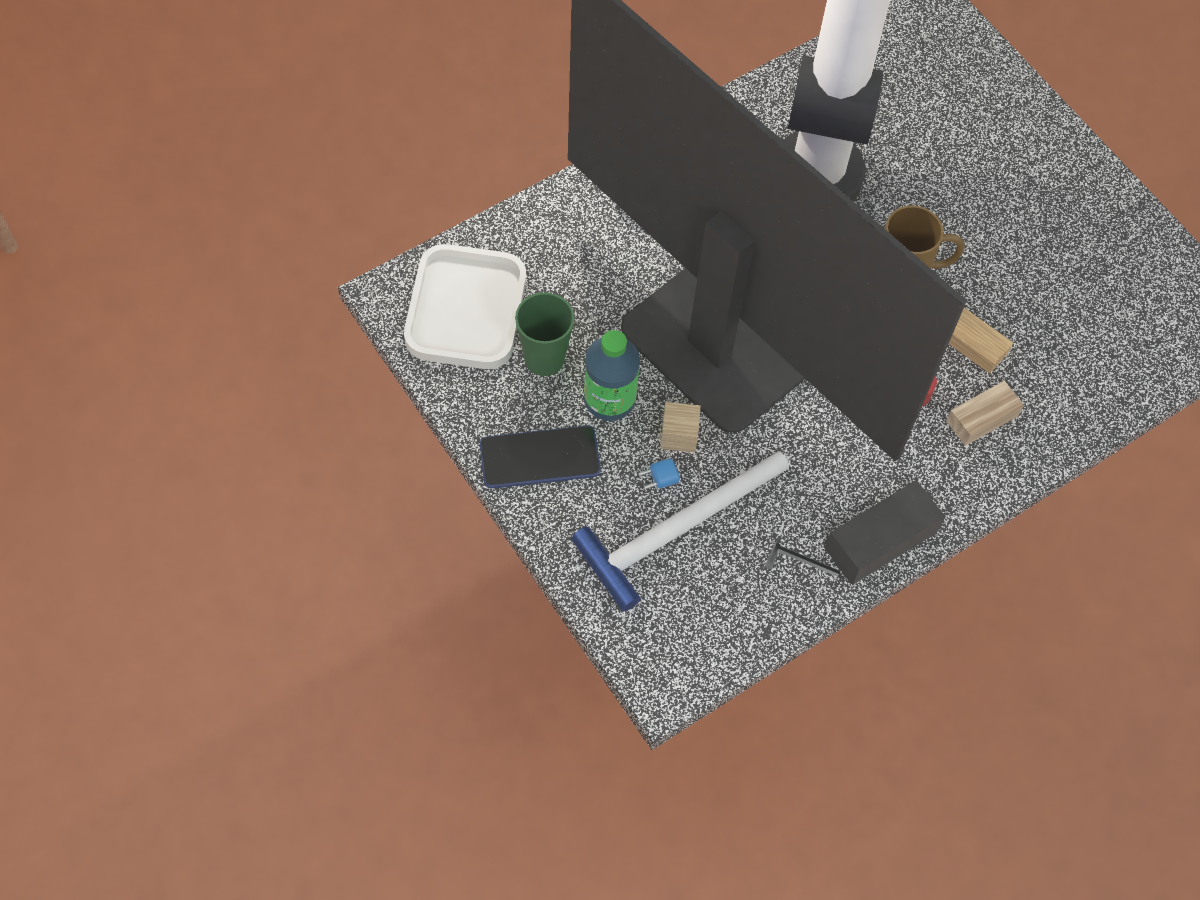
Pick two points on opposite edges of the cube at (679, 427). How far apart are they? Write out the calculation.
True size ~ 5.7 cm
Edges: (678, 450), (682, 404)
Apparent size = sqrt((682 - 678)**2 + (450 - 404)**2) = 46 px
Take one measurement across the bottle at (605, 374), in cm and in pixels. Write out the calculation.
True size ~ 6.4 cm
Edges: (585, 374), (638, 376)
Apparent size = sqrt((638 - 585)**2 + (376 - 374)**2) = 53 px
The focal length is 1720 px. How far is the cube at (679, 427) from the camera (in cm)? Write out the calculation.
Distance from the camera = focal length * true size / apparent size = 1720 * 5.7 / 46 = 213.1 cm
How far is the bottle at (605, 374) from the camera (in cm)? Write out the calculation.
Distance from the camera = focal length * true size / apparent size = 1720 * 6.4 / 53 = 207.7 cm
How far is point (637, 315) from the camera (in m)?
2.221
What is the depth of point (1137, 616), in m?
2.924
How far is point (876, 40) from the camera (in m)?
2.082
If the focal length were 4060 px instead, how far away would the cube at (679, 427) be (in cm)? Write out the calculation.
Distance from the camera = focal length * true size / apparent size = 4060 * 5.7 / 46 = 503.1 cm
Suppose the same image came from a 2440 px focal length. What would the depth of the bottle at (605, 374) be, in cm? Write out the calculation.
Distance from the camera = focal length * true size / apparent size = 2440 * 6.4 / 53 = 294.6 cm
